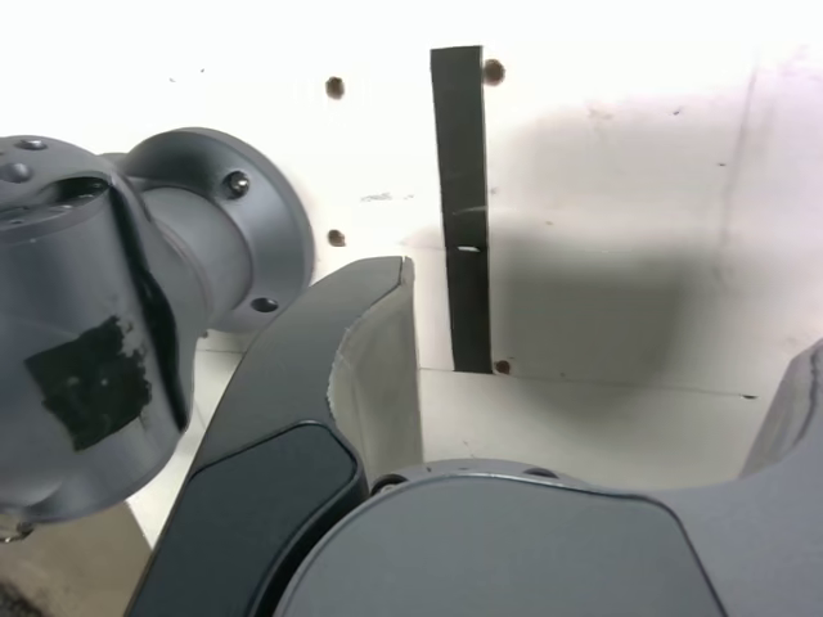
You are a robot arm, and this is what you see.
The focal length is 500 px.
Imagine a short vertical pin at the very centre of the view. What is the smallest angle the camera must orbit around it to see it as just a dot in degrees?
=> about 33°
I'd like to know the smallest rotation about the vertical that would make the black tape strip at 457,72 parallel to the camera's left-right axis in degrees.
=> about 84°
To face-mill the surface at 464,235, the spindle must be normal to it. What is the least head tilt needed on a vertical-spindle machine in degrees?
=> about 0°
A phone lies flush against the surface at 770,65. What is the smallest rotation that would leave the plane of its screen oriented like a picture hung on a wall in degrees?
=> about 90°
